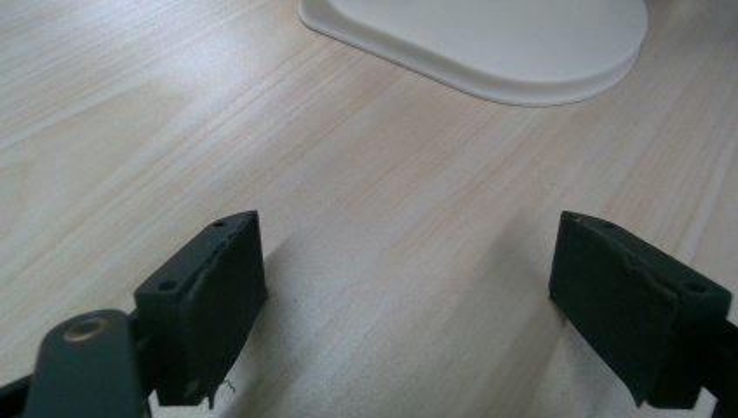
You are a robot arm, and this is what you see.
Along the viewing direction, how far away is the surface at (730, 194) (cm)?

Its depth is about 12 centimetres.

how far is the surface at (254, 54) from the surface at (434, 270) in real life
Give it in cm.

approx 11 centimetres

Seen from the camera, which is farther off, the surface at (444, 323) or the surface at (681, 51)?

The surface at (681, 51) is farther.

If you measured from the camera, how much farther would the surface at (495, 26) be than the surface at (284, 401) (cm)?

Roughly 5 centimetres.

What depth does the camera see the surface at (434, 270) at (cm)?

Close to 11 centimetres.

Is it more than 6.6 centimetres from the camera to the surface at (254, 54)? (Y/N)

Y

Estimate the true distance between the surface at (730, 194) and the surface at (284, 401). Give it in cm.

Best guess: 15 centimetres.

